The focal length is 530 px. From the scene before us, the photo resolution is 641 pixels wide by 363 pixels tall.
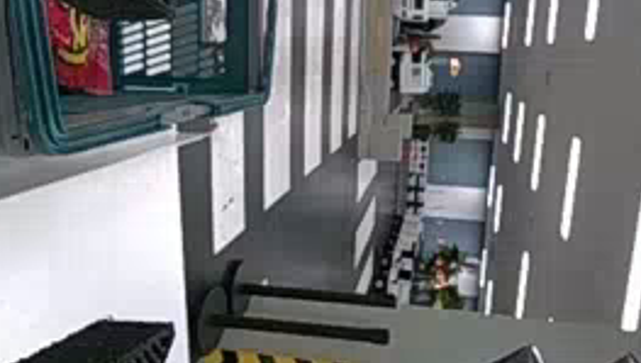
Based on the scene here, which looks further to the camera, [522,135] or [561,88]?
[522,135]

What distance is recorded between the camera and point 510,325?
9.692ft

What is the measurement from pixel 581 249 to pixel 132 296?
581.5cm

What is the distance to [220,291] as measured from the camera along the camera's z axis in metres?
2.695

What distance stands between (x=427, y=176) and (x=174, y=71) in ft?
40.931

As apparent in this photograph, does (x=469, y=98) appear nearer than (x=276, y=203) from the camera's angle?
No

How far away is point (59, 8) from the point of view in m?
0.383

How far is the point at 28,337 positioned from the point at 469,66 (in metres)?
12.440

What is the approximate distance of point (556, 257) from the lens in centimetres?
651.8

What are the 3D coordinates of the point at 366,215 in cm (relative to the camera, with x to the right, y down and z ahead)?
(71.3, 51.1, 793.4)

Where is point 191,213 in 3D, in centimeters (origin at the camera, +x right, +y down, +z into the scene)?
(-56.2, 13.9, 240.4)

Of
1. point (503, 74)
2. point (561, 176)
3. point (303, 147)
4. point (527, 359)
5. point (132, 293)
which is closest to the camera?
point (132, 293)

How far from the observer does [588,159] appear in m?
5.505

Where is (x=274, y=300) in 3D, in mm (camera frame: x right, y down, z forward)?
(-273, 730, 3291)

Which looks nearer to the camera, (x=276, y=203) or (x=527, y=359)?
(x=527, y=359)

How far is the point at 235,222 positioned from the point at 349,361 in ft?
3.108

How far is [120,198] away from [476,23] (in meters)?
12.432

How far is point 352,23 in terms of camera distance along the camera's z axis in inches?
226.25

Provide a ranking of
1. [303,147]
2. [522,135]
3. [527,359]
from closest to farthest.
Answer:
[527,359] < [303,147] < [522,135]

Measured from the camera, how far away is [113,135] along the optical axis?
0.275m

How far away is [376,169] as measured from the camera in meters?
8.866

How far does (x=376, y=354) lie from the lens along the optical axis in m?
2.678

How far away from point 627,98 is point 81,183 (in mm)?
5000
